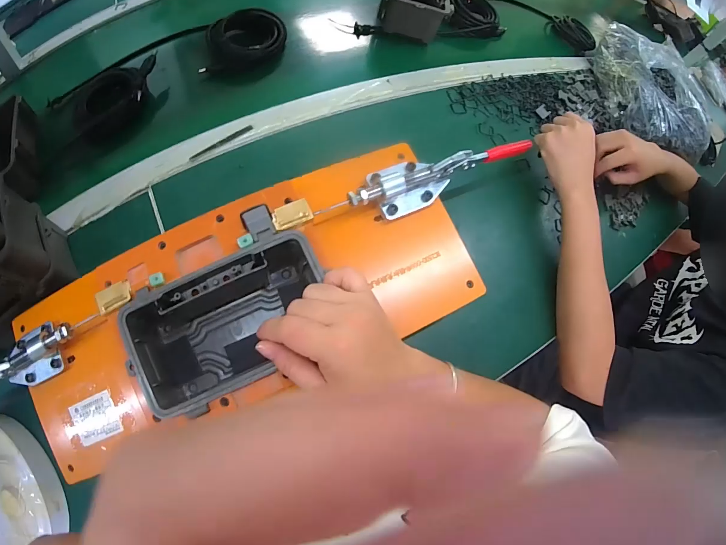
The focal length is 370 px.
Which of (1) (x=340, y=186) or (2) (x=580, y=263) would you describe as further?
(2) (x=580, y=263)

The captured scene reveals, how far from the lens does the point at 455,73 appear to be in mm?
519

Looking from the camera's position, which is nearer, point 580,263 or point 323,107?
point 580,263

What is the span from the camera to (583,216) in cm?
40.8

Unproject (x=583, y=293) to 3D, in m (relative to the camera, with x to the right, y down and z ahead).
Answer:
(0.283, 0.024, 0.410)

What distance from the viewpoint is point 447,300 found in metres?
0.34

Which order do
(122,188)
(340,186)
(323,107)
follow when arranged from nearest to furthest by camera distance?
1. (340,186)
2. (122,188)
3. (323,107)

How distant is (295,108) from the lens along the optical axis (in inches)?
17.62

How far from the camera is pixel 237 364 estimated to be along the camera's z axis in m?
0.32

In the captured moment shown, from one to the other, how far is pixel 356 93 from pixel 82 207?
1.308 ft

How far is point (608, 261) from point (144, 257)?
644mm

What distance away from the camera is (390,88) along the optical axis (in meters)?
0.49

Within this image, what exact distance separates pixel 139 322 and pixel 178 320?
2.00 inches

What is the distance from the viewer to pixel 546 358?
0.66 m

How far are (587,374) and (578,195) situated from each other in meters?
0.23

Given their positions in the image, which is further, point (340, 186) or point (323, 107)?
point (323, 107)

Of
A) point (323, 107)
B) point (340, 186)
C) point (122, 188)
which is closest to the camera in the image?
point (340, 186)

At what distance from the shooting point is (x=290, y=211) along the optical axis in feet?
0.98

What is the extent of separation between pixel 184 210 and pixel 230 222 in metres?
0.15

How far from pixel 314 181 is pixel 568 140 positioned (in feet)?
1.08

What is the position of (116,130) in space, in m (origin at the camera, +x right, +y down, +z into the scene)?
(-0.328, -0.197, 0.388)

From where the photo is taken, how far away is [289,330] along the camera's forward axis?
9.55 inches

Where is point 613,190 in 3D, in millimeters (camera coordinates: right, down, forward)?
(449, -153, 539)
